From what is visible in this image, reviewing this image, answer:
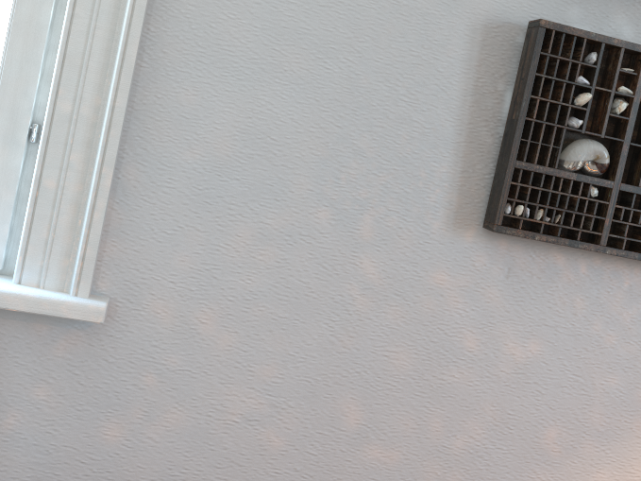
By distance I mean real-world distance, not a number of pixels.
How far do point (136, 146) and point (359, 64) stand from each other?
0.44m

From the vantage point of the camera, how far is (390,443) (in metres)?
1.67

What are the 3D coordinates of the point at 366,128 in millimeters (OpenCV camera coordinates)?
(88, -213, 1587)

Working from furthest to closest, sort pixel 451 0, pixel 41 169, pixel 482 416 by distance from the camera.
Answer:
pixel 482 416, pixel 451 0, pixel 41 169

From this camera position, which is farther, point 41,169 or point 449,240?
point 449,240

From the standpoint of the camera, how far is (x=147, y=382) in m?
1.57

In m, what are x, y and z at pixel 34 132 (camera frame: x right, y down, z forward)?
(-0.52, -0.19, 1.53)

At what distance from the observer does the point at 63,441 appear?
1557 mm

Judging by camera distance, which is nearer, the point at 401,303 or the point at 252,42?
the point at 252,42

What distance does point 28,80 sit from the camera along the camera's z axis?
4.95ft

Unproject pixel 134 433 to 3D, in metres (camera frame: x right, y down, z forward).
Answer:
(-0.34, 0.35, 1.58)

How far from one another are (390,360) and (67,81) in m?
0.79

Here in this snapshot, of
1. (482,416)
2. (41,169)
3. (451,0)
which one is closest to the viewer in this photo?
(41,169)

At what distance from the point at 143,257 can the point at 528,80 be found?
79 centimetres

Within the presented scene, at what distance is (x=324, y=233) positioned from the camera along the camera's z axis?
5.24ft

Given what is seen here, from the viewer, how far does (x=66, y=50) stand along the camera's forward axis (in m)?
1.47

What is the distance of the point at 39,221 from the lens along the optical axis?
58.7 inches

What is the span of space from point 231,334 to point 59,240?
35 centimetres

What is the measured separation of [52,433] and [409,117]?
0.87m

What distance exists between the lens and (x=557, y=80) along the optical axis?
157 cm

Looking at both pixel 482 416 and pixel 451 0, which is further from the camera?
pixel 482 416

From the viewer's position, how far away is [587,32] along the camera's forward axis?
1.56 meters

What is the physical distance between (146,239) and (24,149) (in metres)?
0.27
